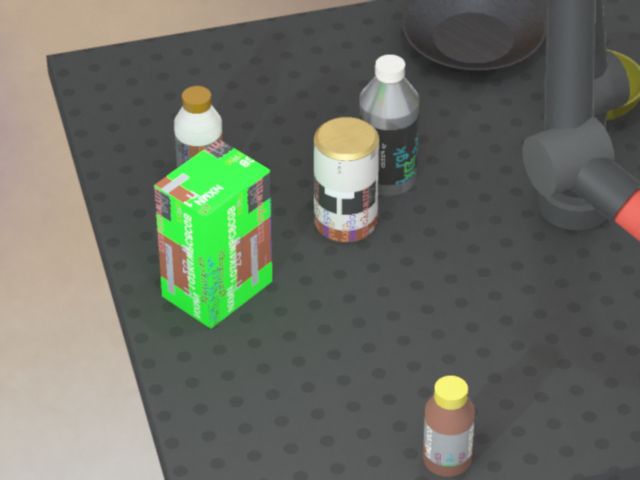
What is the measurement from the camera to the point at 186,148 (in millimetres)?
2365

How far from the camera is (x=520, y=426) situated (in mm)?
2170

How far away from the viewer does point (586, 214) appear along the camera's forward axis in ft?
7.703

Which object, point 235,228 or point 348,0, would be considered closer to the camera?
point 235,228

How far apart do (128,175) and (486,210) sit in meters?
0.387

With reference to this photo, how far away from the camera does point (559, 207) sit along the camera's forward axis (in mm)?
2348

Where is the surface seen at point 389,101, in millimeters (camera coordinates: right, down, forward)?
(72, -143, 2329)

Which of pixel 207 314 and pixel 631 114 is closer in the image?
pixel 207 314

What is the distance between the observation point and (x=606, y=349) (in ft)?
7.360

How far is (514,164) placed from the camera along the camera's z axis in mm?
2444

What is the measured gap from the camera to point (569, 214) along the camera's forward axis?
92.47 inches

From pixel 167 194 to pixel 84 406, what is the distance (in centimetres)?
98.7

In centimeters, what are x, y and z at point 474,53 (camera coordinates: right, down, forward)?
(17.6, -21.3, 257.6)

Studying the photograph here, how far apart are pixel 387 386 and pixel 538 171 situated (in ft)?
0.876

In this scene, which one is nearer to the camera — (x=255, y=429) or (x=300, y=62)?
(x=255, y=429)

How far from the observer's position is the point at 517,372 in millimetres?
2221

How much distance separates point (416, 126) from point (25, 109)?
1340 mm
